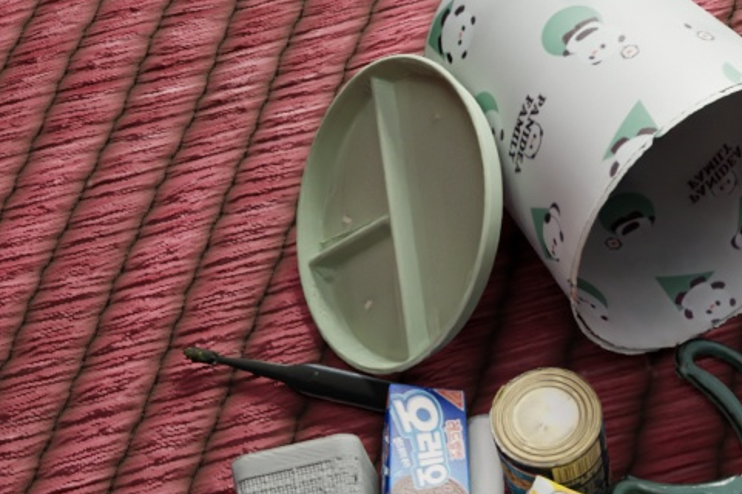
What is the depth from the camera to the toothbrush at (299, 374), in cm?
105.8
